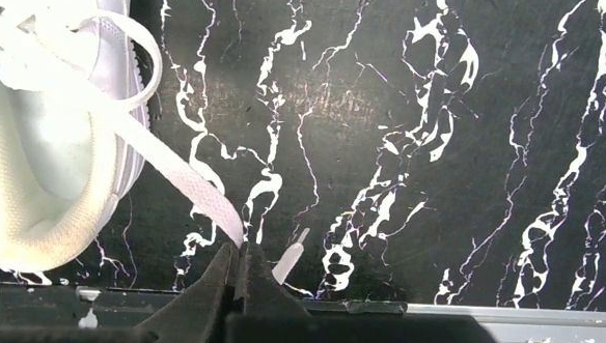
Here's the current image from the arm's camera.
Question: Has point (x=604, y=215) got more than 50 cm of space between it and the camera? Yes or no?
Answer: no

Question: Of the two, point (x=443, y=163) and point (x=119, y=176), which is closest to the camera?
Answer: point (x=119, y=176)

Question: Depth of point (x=563, y=127) from the viewer?
Answer: 32.7 cm

Question: Find the depth of point (x=136, y=276).
Answer: 33.2 cm

Question: Given 45 cm, is point (x=57, y=279) nearer the camera than that? Yes or no?
Answer: yes

